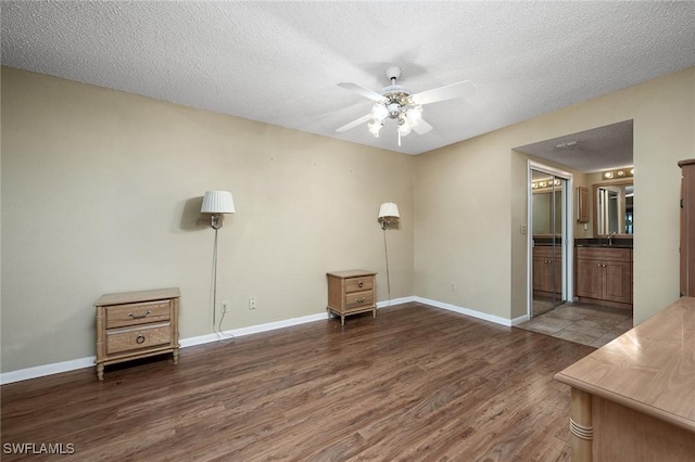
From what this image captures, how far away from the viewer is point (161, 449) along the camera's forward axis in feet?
4.98

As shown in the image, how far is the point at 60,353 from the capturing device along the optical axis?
7.74 ft

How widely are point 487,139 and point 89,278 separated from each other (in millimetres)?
4651

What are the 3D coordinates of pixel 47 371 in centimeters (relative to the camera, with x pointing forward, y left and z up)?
(230, 248, -116)

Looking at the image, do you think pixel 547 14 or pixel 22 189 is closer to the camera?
pixel 547 14

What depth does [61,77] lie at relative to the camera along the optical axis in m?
2.38

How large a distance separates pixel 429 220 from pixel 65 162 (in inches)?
172

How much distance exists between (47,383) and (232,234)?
1847 mm

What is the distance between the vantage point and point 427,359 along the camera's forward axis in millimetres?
2568

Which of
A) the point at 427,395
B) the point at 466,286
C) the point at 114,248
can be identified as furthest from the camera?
the point at 466,286

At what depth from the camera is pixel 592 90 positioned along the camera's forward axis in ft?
8.54

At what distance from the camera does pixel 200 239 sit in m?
2.99

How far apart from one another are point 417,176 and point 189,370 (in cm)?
409

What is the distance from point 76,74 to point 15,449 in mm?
2676

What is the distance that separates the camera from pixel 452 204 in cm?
420

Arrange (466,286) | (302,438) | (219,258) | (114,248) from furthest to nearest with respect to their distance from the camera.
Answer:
(466,286) → (219,258) → (114,248) → (302,438)

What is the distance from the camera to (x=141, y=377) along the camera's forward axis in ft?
7.45

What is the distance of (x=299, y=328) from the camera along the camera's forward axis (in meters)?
3.44

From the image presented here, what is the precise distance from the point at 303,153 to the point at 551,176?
3742mm

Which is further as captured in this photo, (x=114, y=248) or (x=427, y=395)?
(x=114, y=248)

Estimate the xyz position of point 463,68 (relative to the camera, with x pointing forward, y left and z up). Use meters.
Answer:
(2.22, -0.92, 1.30)

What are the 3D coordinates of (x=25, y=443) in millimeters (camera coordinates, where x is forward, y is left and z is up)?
(1565, 1809, -1193)

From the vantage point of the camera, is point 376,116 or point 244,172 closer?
point 376,116
